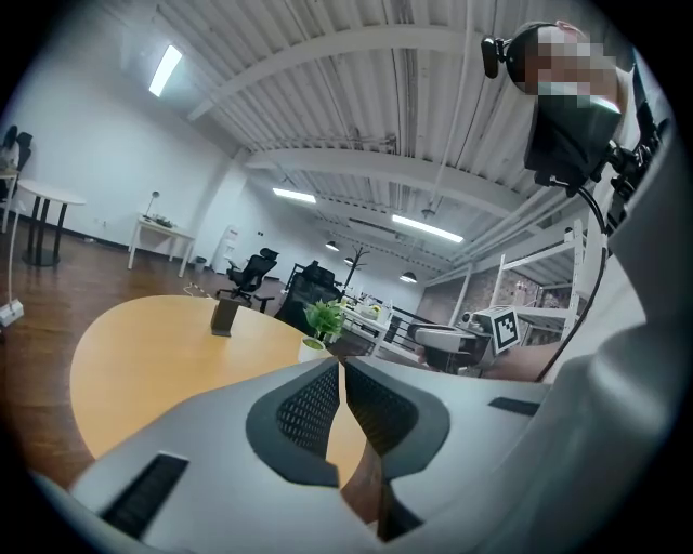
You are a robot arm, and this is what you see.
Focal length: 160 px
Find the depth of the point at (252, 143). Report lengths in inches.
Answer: 105 inches.
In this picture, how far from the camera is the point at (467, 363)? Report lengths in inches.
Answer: 8 inches.
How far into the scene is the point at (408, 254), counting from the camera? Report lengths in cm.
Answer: 470 centimeters.
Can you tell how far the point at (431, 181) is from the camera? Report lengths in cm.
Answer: 181 centimeters.
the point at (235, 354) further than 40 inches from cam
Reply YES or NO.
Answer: NO.
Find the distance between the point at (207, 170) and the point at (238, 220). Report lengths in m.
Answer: 1.53 meters.
